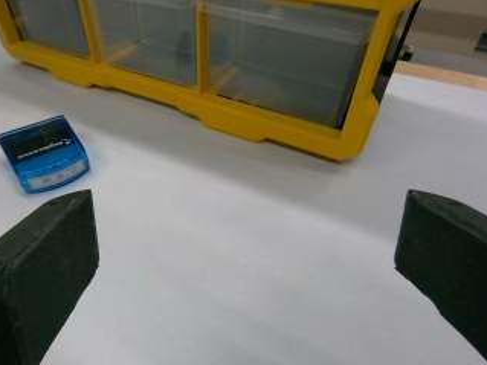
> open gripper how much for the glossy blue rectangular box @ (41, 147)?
4.6 cm
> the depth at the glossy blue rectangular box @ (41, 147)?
24.0 cm
